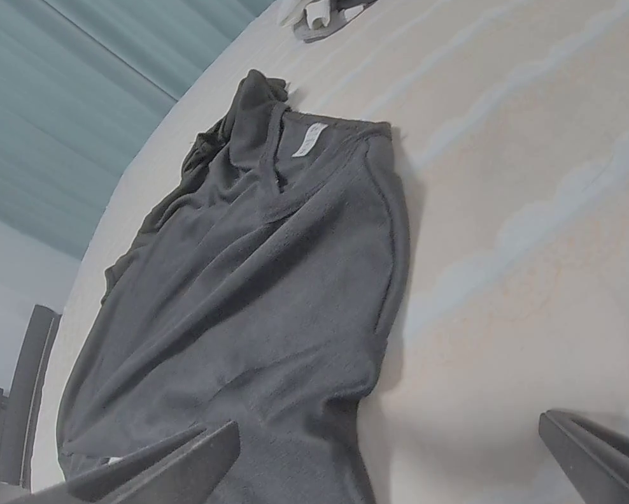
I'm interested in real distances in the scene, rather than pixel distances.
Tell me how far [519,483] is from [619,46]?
0.194 metres

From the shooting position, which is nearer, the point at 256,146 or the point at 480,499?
the point at 480,499

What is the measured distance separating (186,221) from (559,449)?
356 mm

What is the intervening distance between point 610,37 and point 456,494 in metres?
0.216

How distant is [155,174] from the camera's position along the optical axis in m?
0.725

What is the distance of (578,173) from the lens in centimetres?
9.7

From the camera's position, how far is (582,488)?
5.0 cm

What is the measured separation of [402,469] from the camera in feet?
0.331

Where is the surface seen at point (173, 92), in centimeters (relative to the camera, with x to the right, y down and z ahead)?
(-76.4, -82.1, 161.7)

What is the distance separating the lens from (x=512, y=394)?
0.086 m

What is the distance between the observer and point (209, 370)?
0.658 ft

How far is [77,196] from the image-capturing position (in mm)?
2018

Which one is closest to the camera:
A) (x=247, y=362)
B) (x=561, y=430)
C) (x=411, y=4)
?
(x=561, y=430)

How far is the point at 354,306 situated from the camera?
0.141 meters

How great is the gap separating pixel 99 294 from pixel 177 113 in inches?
26.53

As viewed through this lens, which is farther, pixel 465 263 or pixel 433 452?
pixel 465 263

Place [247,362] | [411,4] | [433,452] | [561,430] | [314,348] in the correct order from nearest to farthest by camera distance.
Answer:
[561,430] < [433,452] < [314,348] < [247,362] < [411,4]

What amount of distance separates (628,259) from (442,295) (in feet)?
0.222

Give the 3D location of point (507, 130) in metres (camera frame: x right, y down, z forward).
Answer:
(0.086, -0.057, 0.129)

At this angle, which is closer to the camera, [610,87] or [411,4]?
[610,87]

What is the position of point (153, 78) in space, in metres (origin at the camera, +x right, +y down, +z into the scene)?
(-0.856, -0.872, 1.544)

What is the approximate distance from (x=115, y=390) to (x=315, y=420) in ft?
0.890

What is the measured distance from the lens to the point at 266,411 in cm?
13.5
